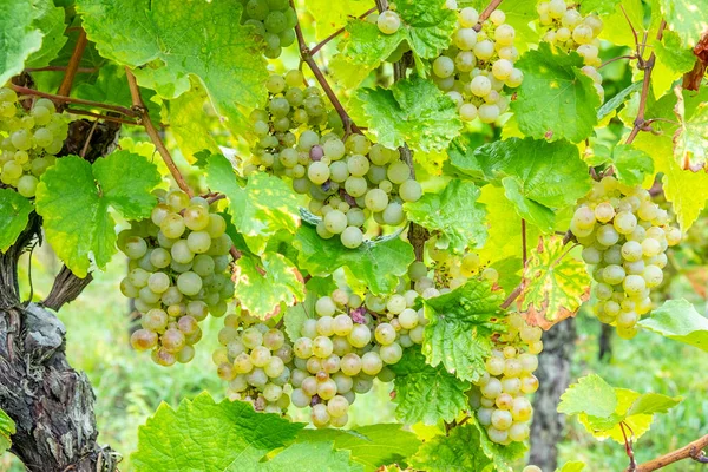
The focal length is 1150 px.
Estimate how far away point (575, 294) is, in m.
0.75
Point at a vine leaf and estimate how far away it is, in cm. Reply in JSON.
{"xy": [528, 174], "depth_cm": 76.1}
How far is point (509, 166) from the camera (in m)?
0.77
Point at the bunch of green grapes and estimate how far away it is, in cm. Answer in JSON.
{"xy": [176, 274], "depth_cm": 73.8}
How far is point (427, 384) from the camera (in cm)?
75.2
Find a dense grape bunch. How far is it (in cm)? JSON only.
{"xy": [329, 163], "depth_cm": 73.9}
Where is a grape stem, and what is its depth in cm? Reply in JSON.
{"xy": [153, 132], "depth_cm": 73.8}
